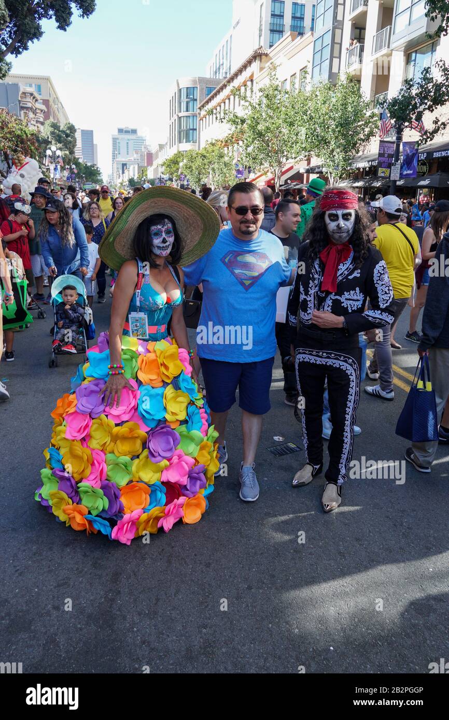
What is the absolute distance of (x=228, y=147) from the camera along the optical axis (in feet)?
187

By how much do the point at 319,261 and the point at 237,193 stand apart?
0.69m

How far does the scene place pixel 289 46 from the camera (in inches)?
1727

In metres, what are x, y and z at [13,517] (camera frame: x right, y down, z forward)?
(-1.40, 1.04, 3.39)

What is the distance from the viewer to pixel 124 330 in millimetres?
3318

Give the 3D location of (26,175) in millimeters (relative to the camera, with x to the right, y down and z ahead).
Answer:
(-4600, -4298, 11883)

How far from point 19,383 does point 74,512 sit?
3.31 m

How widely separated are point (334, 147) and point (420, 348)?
24.3 metres

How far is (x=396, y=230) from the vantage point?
5734 mm

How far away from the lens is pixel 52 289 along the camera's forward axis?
22.3 feet

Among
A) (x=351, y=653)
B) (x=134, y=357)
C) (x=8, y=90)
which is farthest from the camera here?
(x=8, y=90)

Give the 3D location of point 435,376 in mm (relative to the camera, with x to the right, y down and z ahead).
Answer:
(1779, 138, 4312)

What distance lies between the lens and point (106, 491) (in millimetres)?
2990

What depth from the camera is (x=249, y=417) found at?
3.68 meters

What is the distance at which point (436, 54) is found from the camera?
2234 centimetres

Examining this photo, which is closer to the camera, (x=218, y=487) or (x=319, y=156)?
(x=218, y=487)

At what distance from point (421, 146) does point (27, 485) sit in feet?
72.5

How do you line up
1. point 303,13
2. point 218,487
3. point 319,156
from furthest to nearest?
point 303,13 → point 319,156 → point 218,487

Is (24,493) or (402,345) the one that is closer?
(24,493)

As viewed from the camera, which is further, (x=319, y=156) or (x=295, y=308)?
(x=319, y=156)

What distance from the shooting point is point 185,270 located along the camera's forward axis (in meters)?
3.46

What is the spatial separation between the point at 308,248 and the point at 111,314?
4.51ft

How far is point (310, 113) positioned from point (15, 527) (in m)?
27.4
